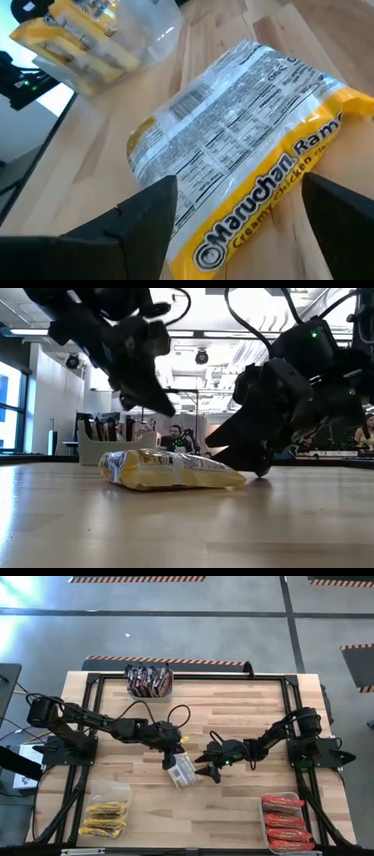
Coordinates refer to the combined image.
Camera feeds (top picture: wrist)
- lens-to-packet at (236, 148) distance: 12.5 centimeters
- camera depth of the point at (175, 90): 26.7 centimeters
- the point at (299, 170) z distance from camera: 11.8 centimeters
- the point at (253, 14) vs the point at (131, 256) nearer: the point at (131, 256)
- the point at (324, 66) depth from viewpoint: 16.5 centimeters
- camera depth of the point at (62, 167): 30.8 centimeters
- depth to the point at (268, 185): 11.2 centimeters
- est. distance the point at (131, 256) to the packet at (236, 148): 7.6 centimeters
